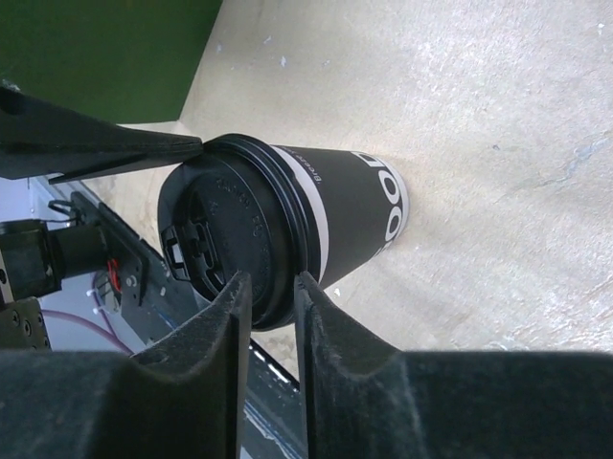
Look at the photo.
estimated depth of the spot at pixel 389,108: 24.6 cm.
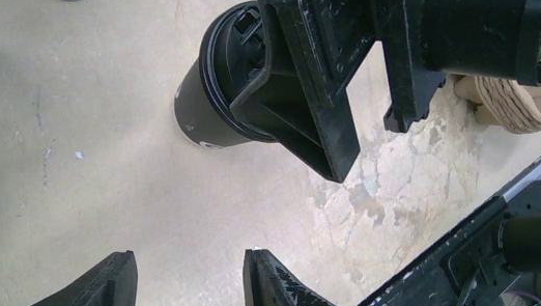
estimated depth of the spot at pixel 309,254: 40.3 cm.
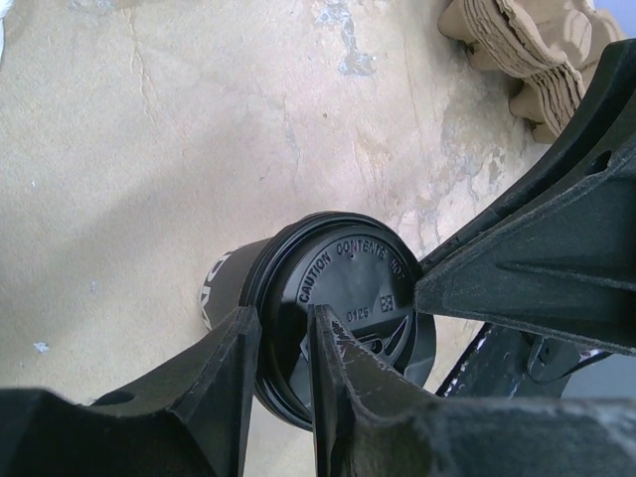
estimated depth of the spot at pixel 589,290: 15.1 cm.
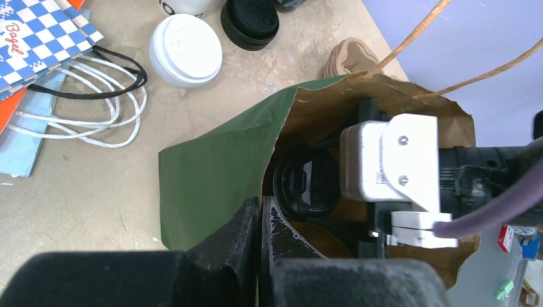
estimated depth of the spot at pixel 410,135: 13.7 cm.
